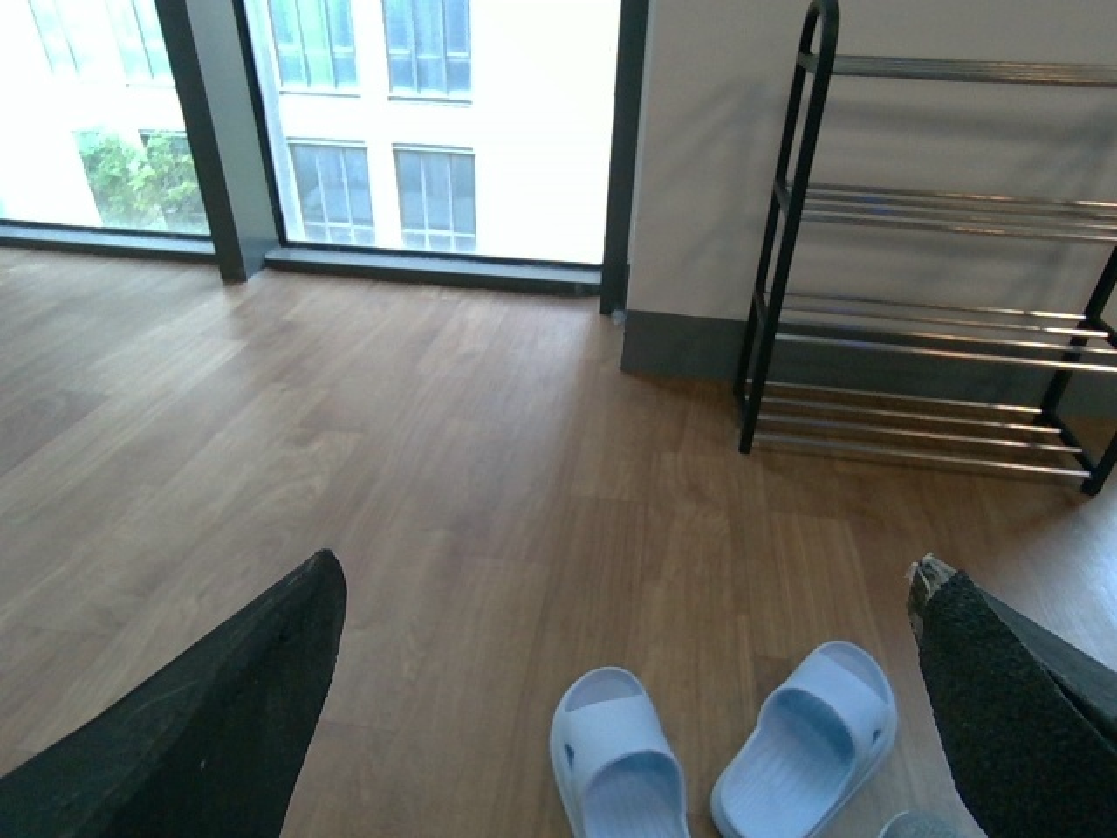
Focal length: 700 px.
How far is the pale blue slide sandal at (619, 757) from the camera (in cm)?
58.6
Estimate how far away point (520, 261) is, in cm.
167.3
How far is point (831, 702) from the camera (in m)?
0.589
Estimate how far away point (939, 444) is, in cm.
105.8
